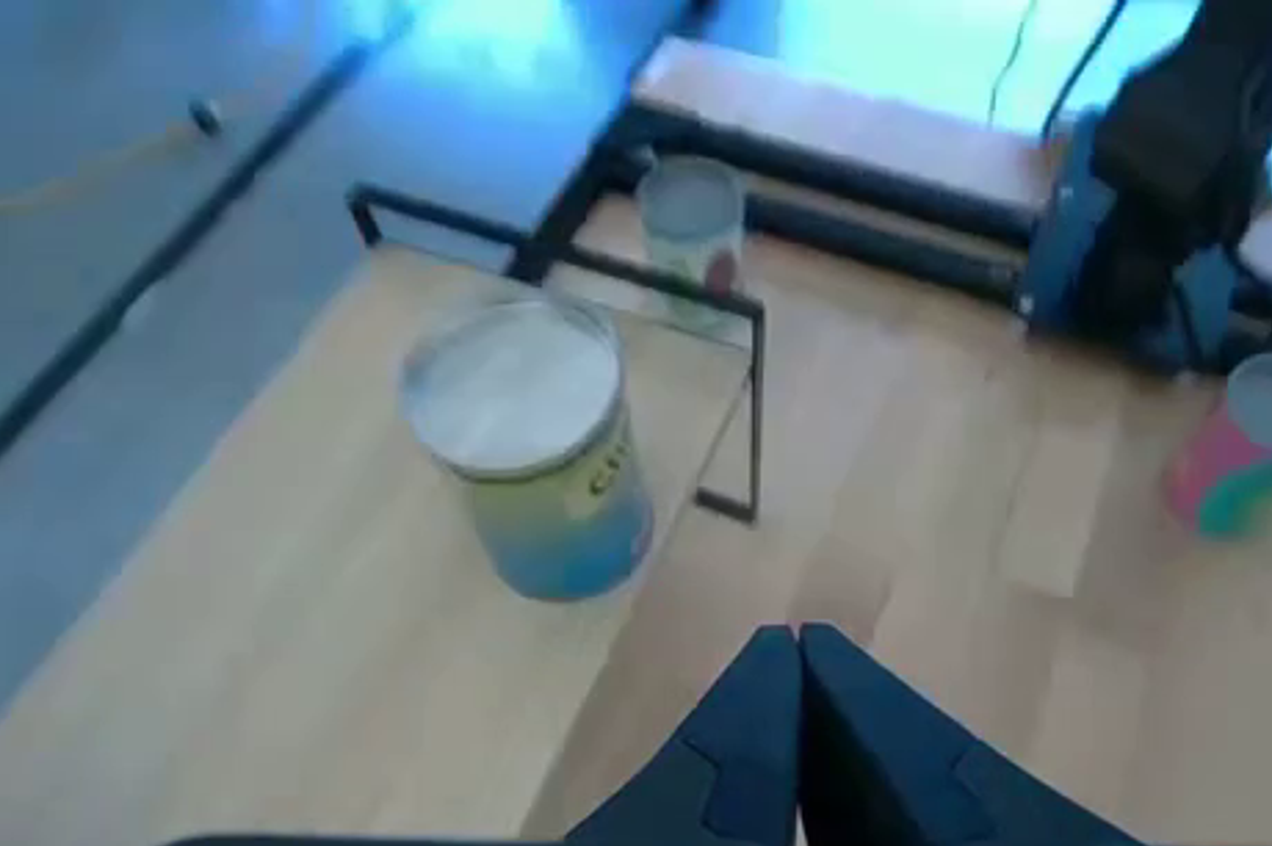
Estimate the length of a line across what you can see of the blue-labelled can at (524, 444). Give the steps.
Physical size ≈ 10.9 cm
Opposite edges: (497, 301), (554, 597)
Apparent size = sqrt((554 - 497)^2 + (597 - 301)^2) = 301 px
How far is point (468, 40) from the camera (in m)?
2.18
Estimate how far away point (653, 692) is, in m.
0.48
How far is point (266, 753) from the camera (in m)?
0.32
